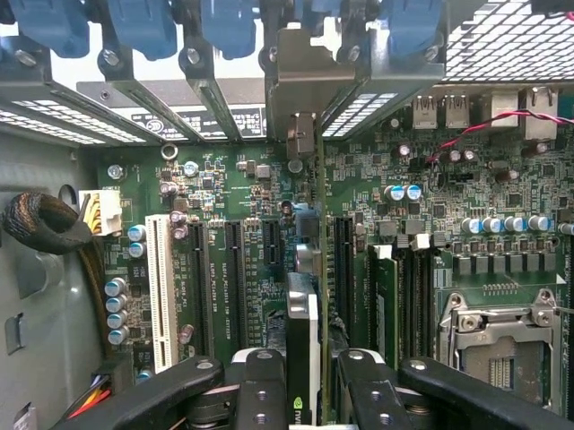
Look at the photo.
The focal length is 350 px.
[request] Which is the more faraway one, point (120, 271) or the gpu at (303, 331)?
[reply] Point (120, 271) is further.
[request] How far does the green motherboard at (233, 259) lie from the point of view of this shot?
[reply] Approximately 20.0 cm.
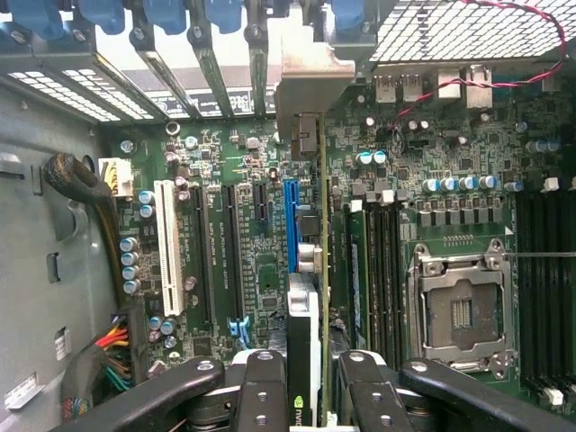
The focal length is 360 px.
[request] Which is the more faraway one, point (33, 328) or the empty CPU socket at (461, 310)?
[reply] The empty CPU socket at (461, 310) is further.
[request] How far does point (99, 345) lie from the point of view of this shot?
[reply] Approximately 18.9 cm.
